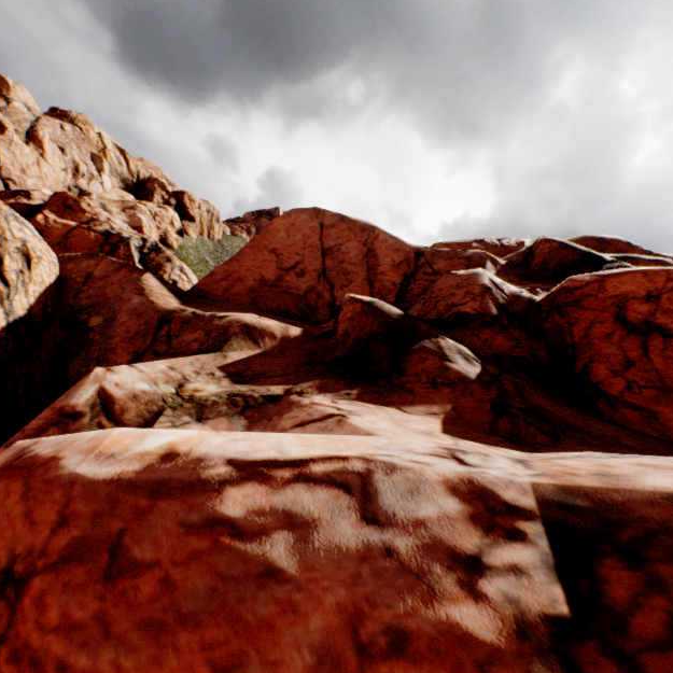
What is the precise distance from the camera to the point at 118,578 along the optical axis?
292 centimetres

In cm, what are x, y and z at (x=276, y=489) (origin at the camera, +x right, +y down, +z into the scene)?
(-61, 154, 346)

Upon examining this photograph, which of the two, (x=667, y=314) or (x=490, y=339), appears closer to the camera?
(x=667, y=314)

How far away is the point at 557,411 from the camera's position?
30.4ft

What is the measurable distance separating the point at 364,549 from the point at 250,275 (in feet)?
78.6

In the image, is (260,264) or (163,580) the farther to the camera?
(260,264)

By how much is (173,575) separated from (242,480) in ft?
2.99

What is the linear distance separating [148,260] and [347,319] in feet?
59.7

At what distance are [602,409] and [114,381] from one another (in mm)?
14168

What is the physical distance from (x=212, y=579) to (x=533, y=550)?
303 cm

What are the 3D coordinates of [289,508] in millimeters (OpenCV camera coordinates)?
(-456, 1653, 3299)

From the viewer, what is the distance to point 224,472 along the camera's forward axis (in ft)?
11.6

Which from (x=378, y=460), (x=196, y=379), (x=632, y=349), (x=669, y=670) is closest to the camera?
(x=669, y=670)

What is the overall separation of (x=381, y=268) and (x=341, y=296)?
3.28 m

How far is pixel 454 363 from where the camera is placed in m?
10.9

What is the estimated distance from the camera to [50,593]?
2.97 metres

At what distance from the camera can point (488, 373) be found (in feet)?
35.4

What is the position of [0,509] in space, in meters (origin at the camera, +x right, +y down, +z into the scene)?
(-3.37, 1.74, 3.43)

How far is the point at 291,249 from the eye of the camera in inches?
1025

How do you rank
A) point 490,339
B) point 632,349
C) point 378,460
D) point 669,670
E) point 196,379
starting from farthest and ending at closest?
point 490,339 > point 632,349 > point 196,379 > point 378,460 > point 669,670

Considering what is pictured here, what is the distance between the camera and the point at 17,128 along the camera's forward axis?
27.8 metres

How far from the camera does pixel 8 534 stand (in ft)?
10.9

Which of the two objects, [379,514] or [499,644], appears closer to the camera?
[499,644]
